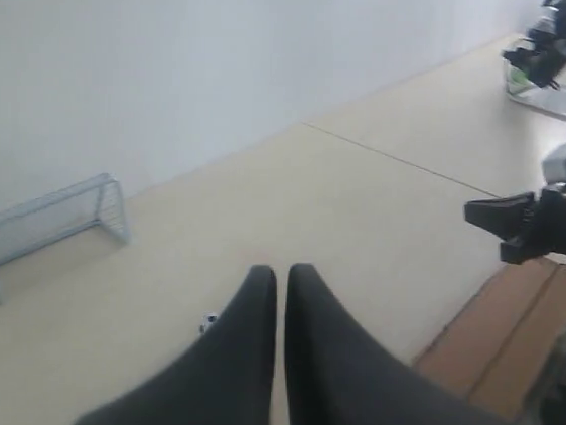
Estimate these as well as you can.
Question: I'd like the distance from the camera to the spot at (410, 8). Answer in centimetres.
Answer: Roughly 126.9 centimetres from the viewpoint.

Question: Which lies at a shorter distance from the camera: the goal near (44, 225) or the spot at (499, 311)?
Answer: The closer one is the spot at (499, 311).

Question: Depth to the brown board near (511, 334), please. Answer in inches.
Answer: Around 24.5 inches.

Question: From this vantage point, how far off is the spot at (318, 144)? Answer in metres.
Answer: The spot at (318, 144) sits about 1.108 metres away.

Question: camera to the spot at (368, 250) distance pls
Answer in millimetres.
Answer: Close to 782 millimetres.

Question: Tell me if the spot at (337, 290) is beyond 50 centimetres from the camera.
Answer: Yes

